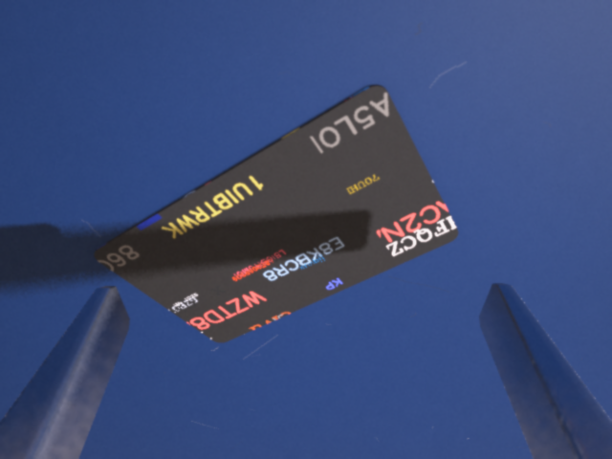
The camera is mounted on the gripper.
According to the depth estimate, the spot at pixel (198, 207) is 4.1 in from the camera.
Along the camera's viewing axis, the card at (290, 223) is 4.4 in out.
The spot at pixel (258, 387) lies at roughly 6.6 in from the camera.
